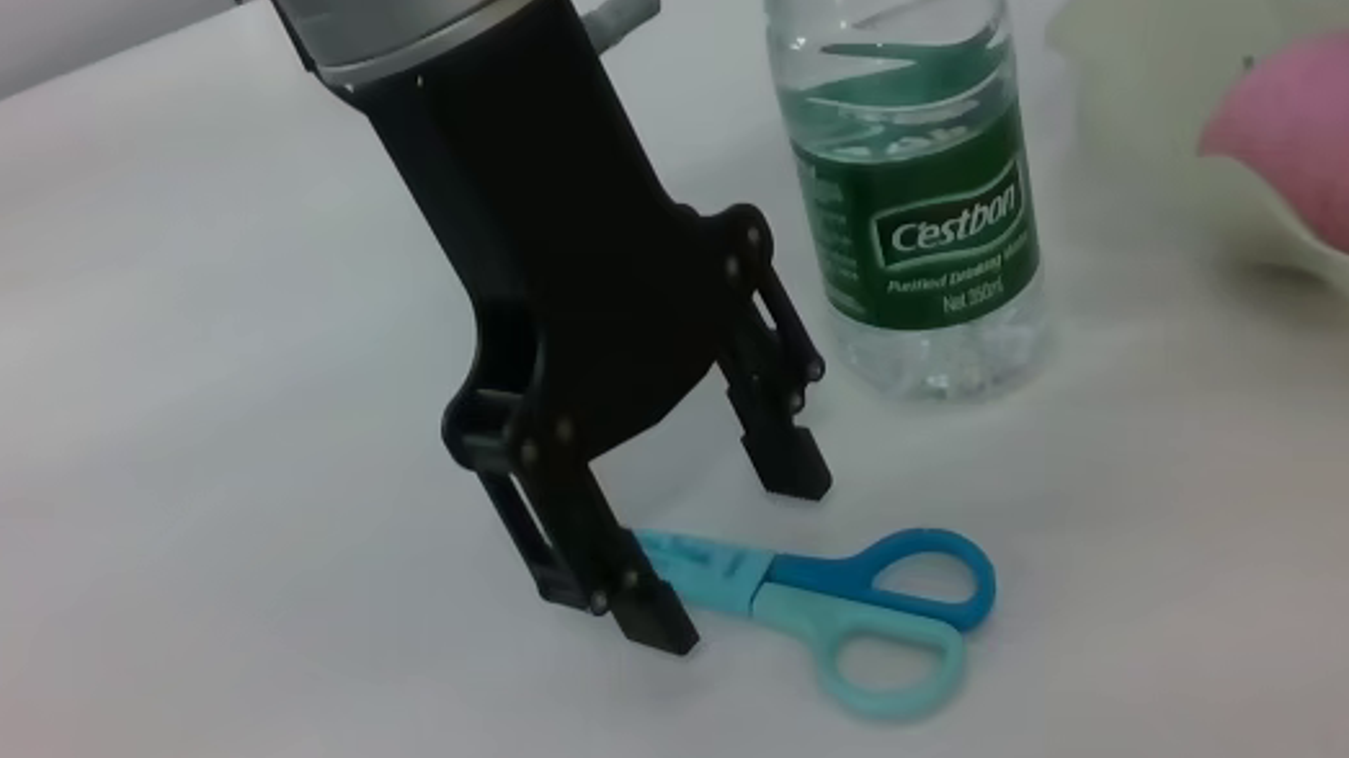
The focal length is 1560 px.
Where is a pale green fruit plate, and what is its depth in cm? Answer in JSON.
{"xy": [1149, 24], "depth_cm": 47.7}
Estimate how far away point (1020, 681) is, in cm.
34.7
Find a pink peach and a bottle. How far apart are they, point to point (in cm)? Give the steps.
Pink peach: at (1347, 137), depth ≈ 39.3 cm
Bottle: at (904, 155), depth ≈ 37.8 cm
Gap in the image plane ≈ 11.3 cm
Depth gap = 39.3 - 37.8 = 1.5 cm
Distance = √(gap in the image plane² + depth gap²) = √(11.3² + 1.5²) = 11.4 cm
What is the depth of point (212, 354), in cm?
54.2
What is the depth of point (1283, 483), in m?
0.374
